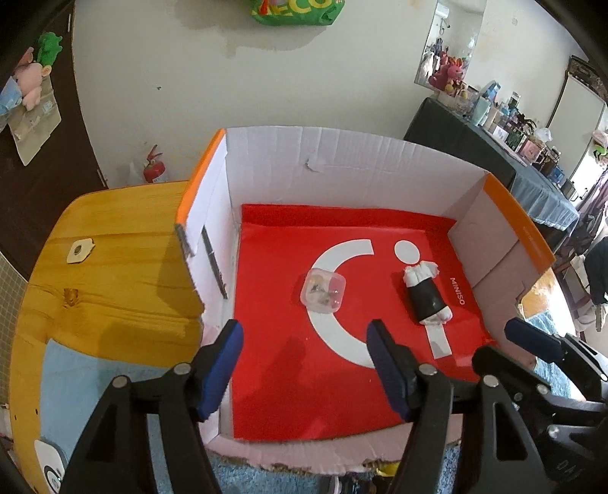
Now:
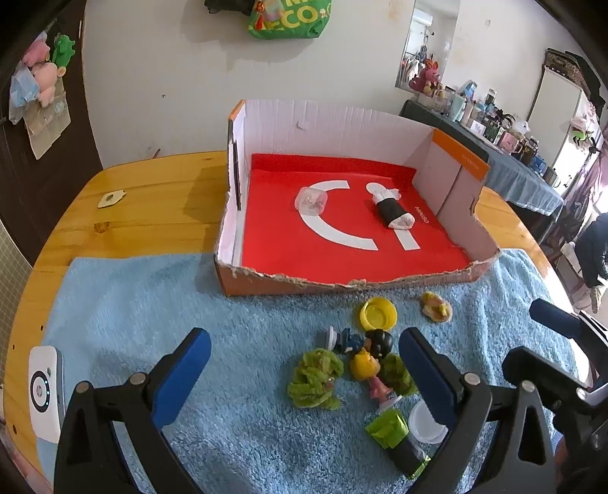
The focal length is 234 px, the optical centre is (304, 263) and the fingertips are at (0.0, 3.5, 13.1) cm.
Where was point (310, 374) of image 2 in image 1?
out of view
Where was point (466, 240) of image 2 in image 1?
[502, 334]
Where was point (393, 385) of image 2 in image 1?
out of view
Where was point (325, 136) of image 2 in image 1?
[346, 179]
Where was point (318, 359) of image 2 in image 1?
out of view
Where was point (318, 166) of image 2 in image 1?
[333, 219]
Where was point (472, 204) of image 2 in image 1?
[521, 294]
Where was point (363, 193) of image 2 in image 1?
[391, 260]
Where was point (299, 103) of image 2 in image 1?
[310, 131]
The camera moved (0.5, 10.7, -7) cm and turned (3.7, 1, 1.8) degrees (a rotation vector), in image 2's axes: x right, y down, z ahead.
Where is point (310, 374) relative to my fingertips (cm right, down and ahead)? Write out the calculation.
In image 1: out of view, so can't triangulate
Depth by eye ≈ 12.9 cm
Right of the camera ≈ 0.4 cm
Down from the camera ≈ 6.6 cm
From the fingertips = (right, down, depth) - fingertips = (0.4, 6.6, 12.9) - (0.0, 3.5, 13.1) = (0.4, 3.1, -0.2) cm
Between the fingers? no
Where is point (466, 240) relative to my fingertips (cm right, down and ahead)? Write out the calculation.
In image 1: (502, 334)
Lens distortion: too large to triangulate
Depth by eye ≈ 24.0 cm
Right of the camera ≈ 20.3 cm
Down from the camera ≈ -2.9 cm
From the fingertips = (right, down, depth) - fingertips = (20.3, -2.9, 24.0) - (0.0, 3.5, 13.1) = (20.3, -6.4, 10.9) cm
Between the fingers? no
